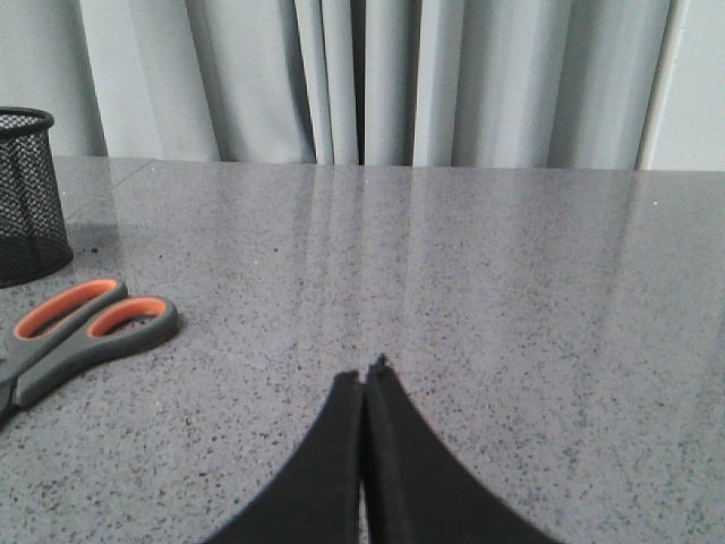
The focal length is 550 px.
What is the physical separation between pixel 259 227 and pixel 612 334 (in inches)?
10.89

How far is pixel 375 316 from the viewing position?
1.062 feet

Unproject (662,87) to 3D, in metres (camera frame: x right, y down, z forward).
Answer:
(0.330, -0.192, 0.625)

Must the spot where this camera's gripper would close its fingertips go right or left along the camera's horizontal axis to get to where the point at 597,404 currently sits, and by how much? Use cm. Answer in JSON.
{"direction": "right", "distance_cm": 10.5}

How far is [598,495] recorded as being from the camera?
20.7cm

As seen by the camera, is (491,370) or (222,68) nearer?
(491,370)

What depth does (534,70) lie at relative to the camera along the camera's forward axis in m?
0.62

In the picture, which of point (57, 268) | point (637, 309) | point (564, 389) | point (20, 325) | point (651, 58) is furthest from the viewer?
point (651, 58)

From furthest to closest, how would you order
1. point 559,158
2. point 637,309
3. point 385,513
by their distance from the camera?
point 559,158 → point 637,309 → point 385,513

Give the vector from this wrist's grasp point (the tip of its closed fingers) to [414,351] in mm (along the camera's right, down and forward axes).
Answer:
(24, 16, 174)

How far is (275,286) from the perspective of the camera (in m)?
0.36

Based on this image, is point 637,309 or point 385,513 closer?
point 385,513

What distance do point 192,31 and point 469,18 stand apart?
0.31 metres

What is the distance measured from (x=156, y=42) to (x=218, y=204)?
22.0 cm

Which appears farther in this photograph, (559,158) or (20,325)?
(559,158)

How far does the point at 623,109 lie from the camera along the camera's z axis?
0.64 m

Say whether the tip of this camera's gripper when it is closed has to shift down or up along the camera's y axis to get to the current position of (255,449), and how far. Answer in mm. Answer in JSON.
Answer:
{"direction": "down", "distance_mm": 45}

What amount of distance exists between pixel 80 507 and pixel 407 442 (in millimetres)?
168

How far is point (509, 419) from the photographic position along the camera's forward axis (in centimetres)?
24.4

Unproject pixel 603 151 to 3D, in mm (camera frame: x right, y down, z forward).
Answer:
(282, -130, 666)

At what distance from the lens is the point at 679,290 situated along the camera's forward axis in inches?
14.25

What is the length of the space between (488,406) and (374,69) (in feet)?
1.59

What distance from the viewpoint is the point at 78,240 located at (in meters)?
0.42

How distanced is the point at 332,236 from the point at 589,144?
39.2 centimetres

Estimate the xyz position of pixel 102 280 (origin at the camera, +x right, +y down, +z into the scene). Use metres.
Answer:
(-0.156, 0.012, 0.330)

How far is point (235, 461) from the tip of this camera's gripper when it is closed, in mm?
124

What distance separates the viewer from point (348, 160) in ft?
2.21
